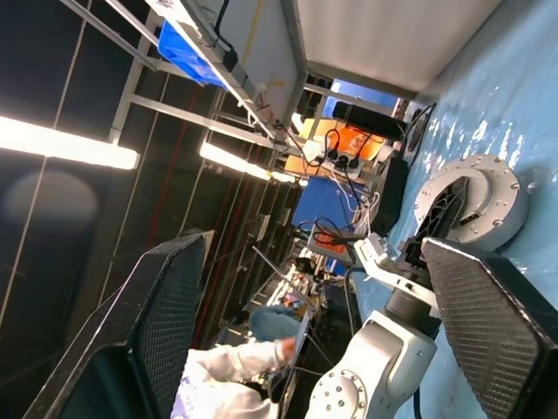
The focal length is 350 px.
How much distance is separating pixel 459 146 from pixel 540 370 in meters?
0.531

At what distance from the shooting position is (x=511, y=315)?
0.214ft

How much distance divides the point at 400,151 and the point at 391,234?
1.209 feet

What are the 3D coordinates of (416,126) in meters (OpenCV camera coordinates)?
(0.385, -0.235, 0.931)

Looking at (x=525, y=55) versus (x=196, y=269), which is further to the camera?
(x=525, y=55)

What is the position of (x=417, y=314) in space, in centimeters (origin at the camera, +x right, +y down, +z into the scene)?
(11.0, 7.9, 26.4)

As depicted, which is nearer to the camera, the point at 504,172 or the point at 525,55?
the point at 504,172

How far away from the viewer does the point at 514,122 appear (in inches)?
14.19

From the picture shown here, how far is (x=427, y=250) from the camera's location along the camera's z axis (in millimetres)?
103

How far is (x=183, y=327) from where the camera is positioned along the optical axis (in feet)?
0.275

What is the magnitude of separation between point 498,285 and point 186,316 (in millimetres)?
70

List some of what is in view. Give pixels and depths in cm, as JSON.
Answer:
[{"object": "puck", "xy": [474, 202], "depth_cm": 28.2}]

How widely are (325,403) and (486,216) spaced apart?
19.7cm

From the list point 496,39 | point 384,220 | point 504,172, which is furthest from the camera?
point 384,220

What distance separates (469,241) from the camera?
0.282 metres

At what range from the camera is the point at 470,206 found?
284mm

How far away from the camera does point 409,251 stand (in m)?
0.296

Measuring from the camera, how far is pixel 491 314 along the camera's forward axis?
71 millimetres
